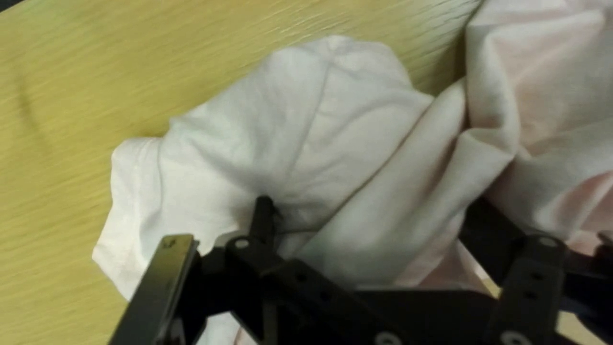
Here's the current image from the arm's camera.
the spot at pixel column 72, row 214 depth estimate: 22.6 cm
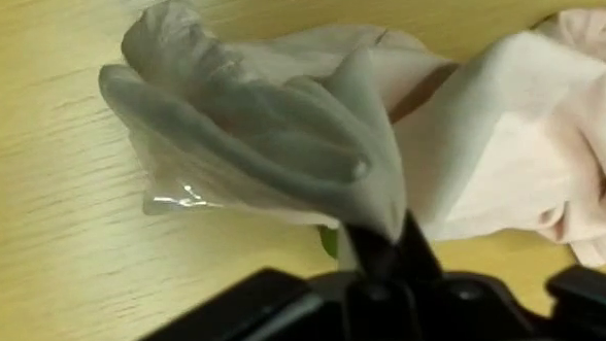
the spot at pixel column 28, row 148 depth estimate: 38.9 cm
